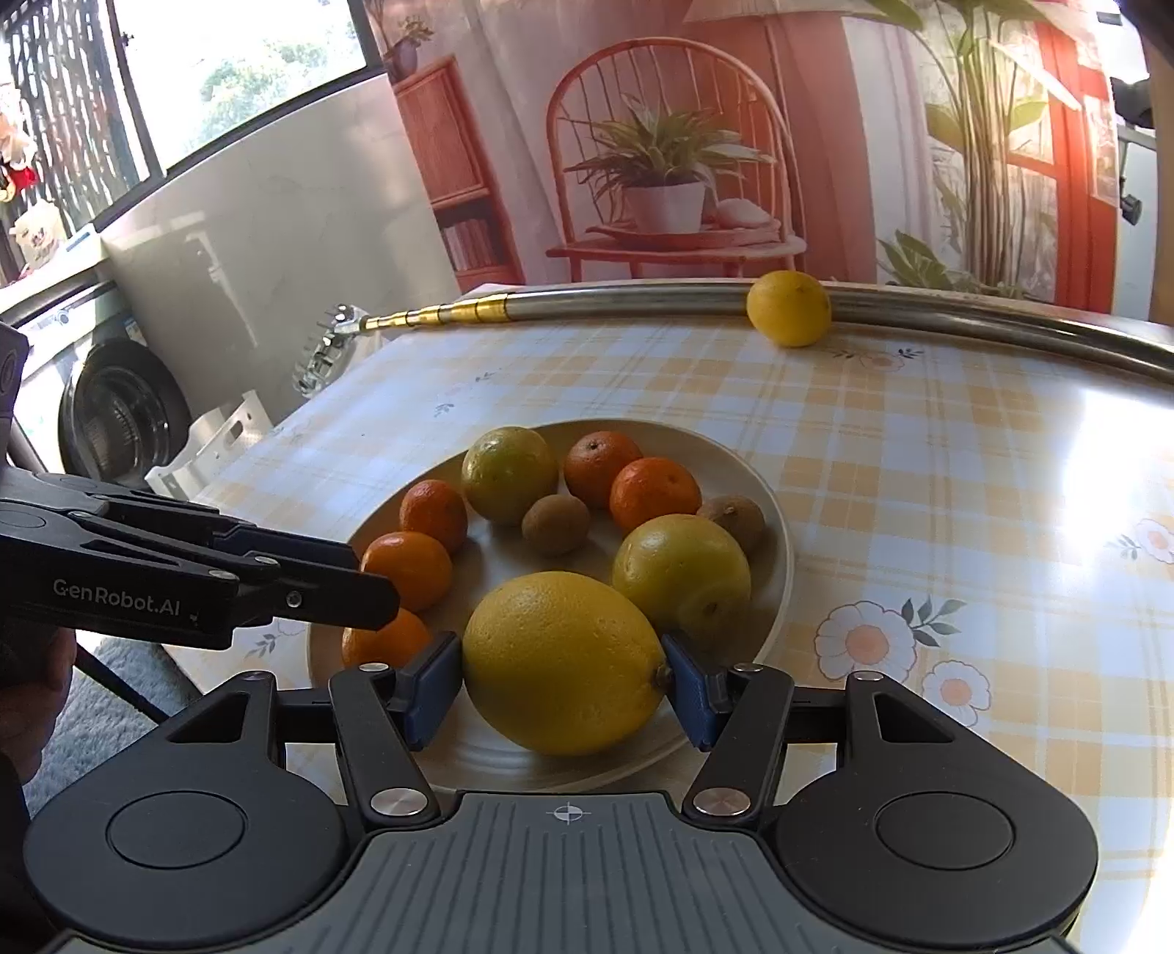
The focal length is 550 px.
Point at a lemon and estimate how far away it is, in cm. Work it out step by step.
Position in the image: (560, 657)
Opposite edges: (464, 663), (662, 663)
Size in pixels = 662 - 464 = 198 px
True size: about 4.6 cm
Distance = focal length * true size / size in pixels = 550 * 4.6 / 198 = 12.8 cm
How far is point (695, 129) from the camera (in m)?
0.652
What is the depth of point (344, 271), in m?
1.247
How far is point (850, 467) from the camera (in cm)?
24.7
